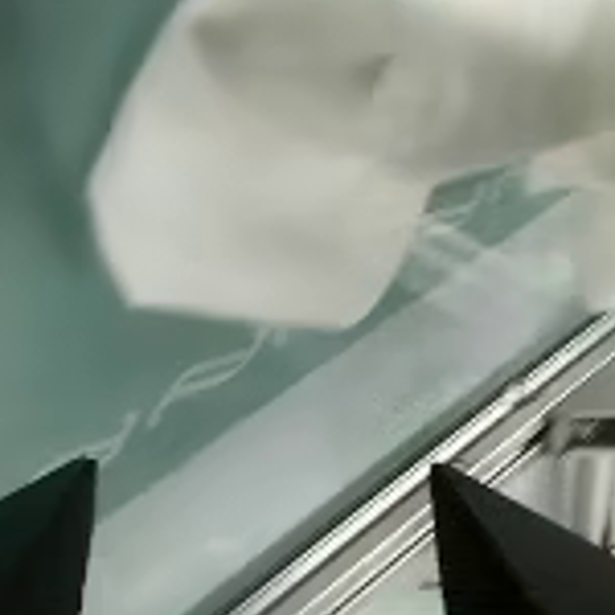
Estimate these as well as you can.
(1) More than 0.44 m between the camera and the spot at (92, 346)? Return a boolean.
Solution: false
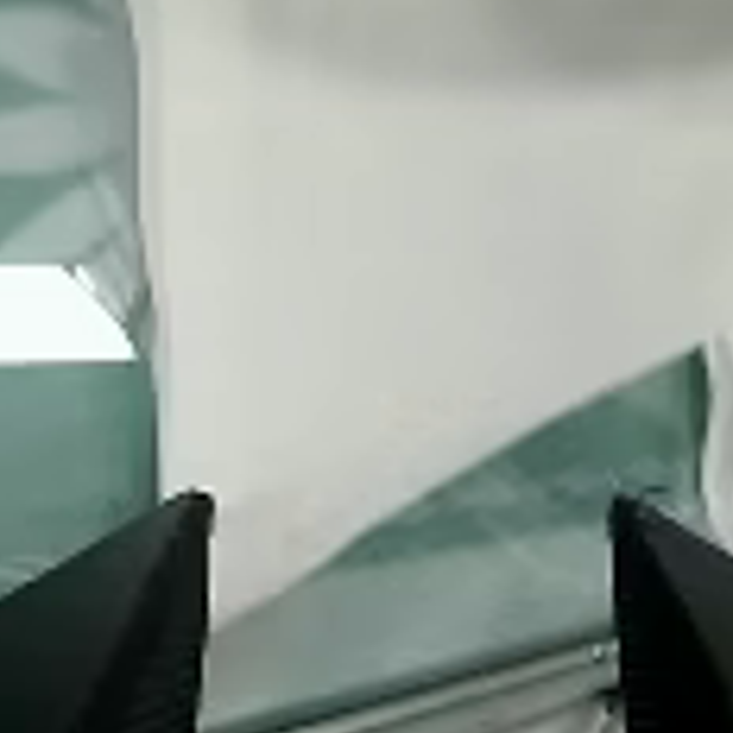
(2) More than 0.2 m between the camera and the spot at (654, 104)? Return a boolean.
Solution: true
